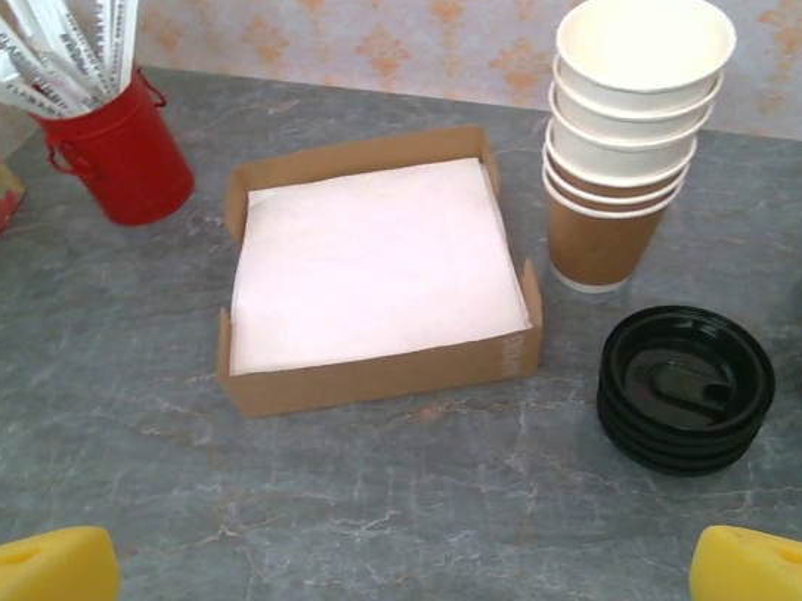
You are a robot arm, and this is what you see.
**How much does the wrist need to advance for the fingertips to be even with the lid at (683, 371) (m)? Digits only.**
0.226

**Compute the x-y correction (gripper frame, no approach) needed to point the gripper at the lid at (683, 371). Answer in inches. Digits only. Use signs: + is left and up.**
(-6.5, -3.7)

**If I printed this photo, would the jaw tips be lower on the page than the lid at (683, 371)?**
yes

